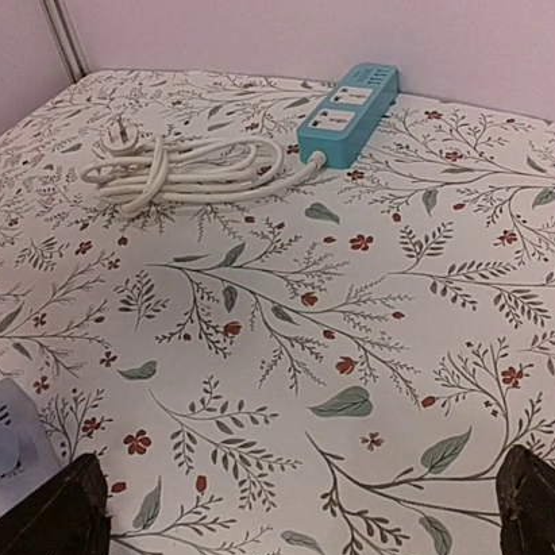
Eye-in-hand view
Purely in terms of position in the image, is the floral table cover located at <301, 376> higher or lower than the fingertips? The floral table cover located at <301, 376> is higher in the image.
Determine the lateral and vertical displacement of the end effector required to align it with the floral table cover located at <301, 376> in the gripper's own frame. Shift 0.003 m to the right and 0.089 m down.
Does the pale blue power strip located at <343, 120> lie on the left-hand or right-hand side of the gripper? Right, no doubt.
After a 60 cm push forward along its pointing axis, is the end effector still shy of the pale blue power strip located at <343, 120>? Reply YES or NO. NO
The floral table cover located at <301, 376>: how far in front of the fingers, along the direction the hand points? 0.141 m along the approach axis.
